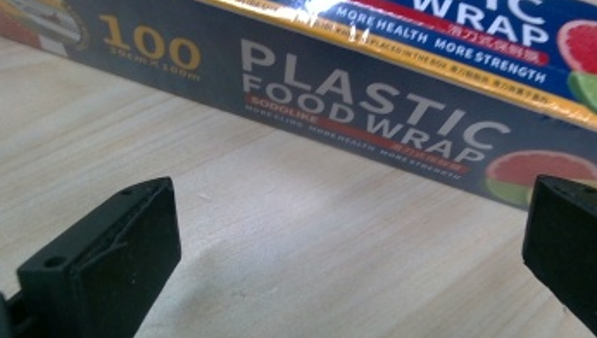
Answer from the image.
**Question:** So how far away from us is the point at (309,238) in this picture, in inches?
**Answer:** Somewhere near 5 in.

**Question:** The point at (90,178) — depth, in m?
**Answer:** It's roughly 0.13 m from the lens.

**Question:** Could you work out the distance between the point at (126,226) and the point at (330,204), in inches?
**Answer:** Roughly 3 in in a straight line.

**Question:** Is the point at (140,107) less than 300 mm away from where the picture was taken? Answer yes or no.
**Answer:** Yes.

